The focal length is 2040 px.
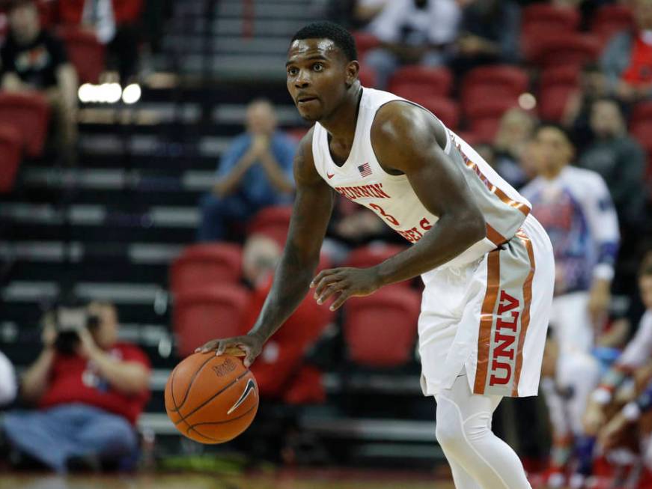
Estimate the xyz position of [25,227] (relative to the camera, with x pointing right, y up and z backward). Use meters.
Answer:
(-2.69, 0.15, -18.25)

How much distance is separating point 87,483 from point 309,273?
4.68m

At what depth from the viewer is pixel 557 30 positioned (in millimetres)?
22123

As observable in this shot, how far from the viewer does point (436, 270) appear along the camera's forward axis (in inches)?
291

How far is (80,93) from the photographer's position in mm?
19650

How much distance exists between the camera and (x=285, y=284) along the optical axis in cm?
763

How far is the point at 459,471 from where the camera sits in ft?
23.6

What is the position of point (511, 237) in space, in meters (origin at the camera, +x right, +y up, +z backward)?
(0.66, 0.02, -7.21)

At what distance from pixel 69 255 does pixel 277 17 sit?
6904mm

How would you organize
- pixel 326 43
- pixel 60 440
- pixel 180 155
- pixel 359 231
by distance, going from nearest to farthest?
pixel 326 43
pixel 60 440
pixel 359 231
pixel 180 155

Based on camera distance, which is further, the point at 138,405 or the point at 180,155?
the point at 180,155

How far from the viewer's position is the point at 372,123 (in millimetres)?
6759

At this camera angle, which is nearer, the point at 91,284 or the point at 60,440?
the point at 60,440

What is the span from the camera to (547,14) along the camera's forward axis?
868 inches

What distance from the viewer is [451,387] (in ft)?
22.7

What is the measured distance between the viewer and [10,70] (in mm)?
19024

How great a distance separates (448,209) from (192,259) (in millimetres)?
9771

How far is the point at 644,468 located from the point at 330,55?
6.51 m

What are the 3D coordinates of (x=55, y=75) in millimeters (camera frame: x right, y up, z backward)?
(-2480, 1553, -18723)

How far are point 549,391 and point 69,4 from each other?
9.46m

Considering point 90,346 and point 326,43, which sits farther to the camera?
point 90,346

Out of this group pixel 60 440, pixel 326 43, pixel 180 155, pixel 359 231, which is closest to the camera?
pixel 326 43

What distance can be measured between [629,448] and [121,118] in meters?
7.89
